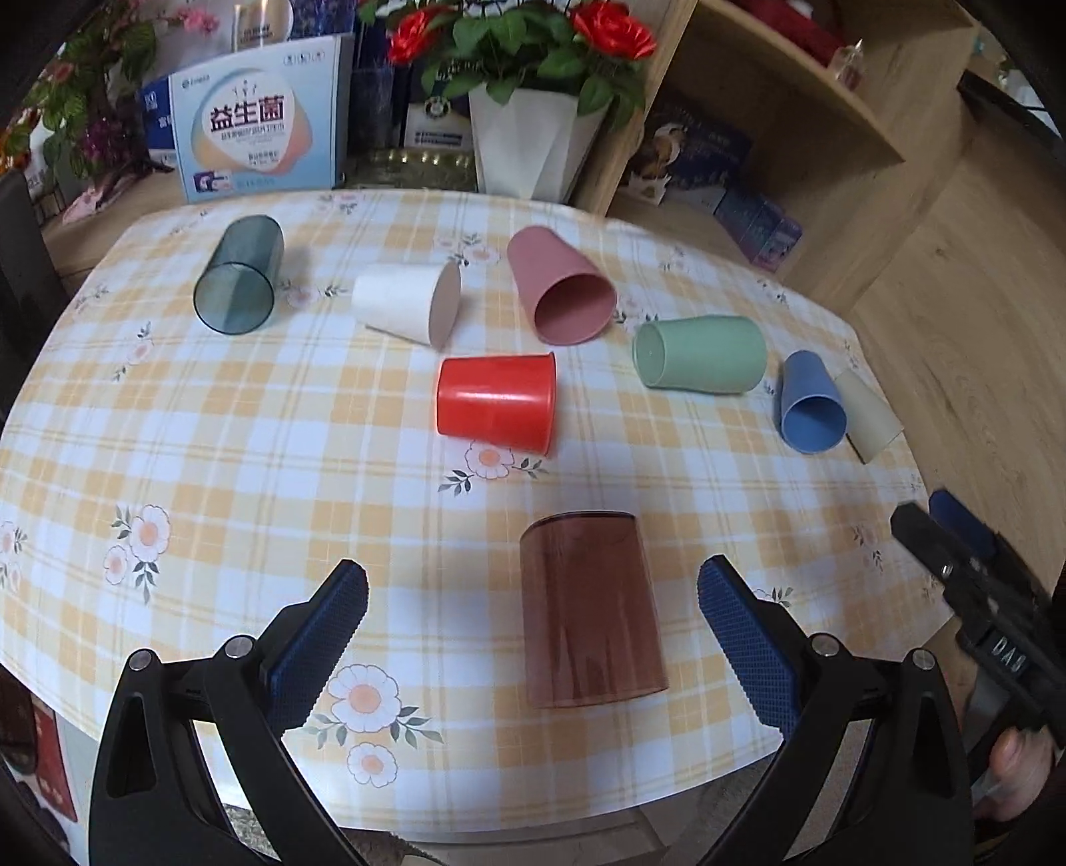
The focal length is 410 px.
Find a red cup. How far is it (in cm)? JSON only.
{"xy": [497, 404], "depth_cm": 22.3}
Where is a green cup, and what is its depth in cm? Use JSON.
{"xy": [700, 352], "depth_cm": 29.5}
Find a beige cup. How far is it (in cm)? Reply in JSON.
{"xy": [867, 417], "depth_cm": 35.2}
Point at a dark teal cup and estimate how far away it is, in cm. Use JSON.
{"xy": [238, 275], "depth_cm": 21.9}
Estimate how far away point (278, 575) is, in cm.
18.7
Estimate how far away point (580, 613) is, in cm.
16.9
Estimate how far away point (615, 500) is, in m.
0.266
